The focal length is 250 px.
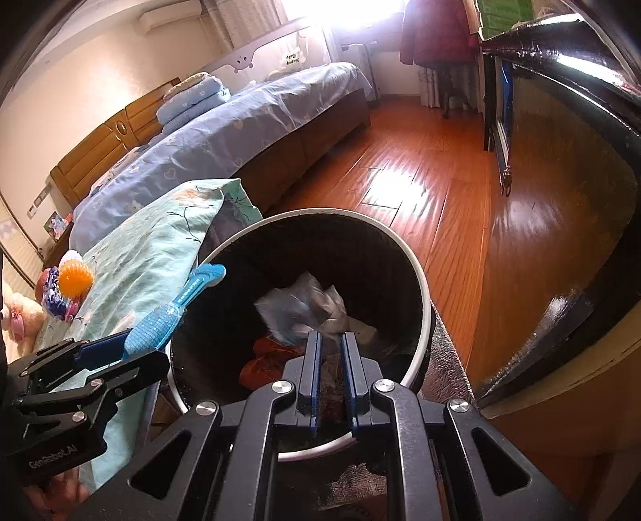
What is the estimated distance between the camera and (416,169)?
1.05 meters

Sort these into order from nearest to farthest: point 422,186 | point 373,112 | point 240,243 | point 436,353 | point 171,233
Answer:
point 240,243 → point 171,233 → point 436,353 → point 422,186 → point 373,112

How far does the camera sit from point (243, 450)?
0.161 feet

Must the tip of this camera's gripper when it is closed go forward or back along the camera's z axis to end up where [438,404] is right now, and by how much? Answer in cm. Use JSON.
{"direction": "back", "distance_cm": 5.8}

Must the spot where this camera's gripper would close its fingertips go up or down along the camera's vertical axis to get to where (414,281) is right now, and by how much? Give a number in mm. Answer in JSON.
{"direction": "up", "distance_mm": 32}

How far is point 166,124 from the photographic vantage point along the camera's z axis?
4.211 ft

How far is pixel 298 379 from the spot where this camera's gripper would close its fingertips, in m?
0.04

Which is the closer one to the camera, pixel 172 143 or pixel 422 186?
pixel 172 143

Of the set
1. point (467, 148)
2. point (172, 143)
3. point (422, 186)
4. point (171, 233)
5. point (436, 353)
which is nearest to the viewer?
point (171, 233)

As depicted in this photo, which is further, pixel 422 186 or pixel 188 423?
pixel 422 186

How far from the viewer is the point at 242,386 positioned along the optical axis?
0.740ft

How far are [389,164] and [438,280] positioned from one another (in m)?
0.74

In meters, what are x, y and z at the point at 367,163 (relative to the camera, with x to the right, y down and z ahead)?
(0.220, -0.581, 1.173)

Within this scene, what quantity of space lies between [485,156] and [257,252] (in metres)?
1.36

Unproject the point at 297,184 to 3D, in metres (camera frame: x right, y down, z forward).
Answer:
(-0.139, -0.450, 1.165)

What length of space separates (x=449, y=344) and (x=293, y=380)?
27.3 cm

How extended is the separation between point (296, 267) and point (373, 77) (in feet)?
7.44

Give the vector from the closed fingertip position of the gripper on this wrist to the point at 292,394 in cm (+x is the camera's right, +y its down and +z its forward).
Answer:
(-1.2, 0.4, -5.4)

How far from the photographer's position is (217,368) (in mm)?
205

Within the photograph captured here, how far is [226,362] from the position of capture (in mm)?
222

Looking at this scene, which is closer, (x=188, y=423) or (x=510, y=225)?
(x=188, y=423)

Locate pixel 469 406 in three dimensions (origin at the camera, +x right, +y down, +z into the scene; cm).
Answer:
(4.8, 4.4, 6.3)

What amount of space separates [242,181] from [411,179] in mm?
716

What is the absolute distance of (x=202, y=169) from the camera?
0.66 metres

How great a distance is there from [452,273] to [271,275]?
23.58 inches

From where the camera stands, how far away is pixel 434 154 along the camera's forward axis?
3.635 feet

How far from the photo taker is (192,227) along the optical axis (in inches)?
11.28
